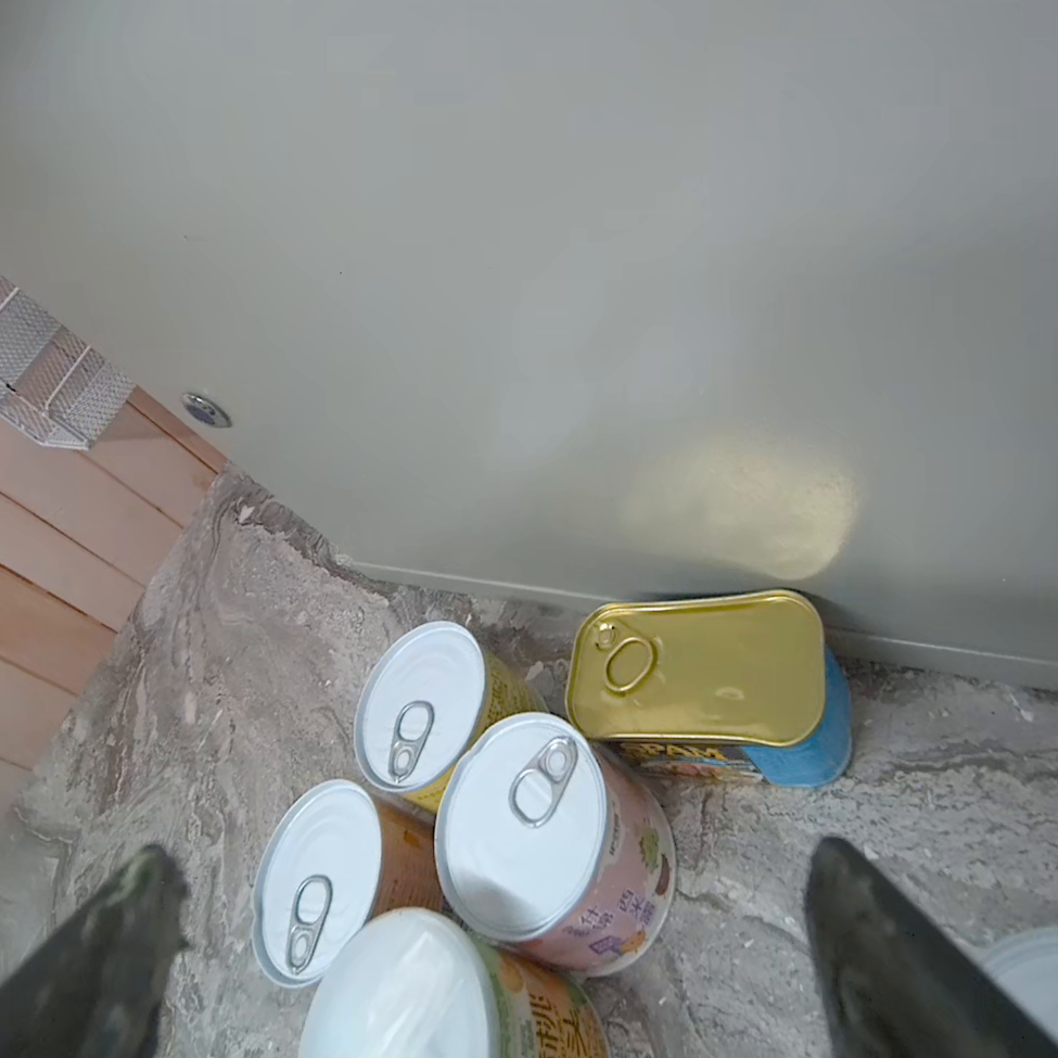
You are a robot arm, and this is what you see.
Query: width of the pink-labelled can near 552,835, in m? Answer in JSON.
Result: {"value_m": 0.09}
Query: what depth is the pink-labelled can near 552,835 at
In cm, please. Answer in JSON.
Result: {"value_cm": 26}
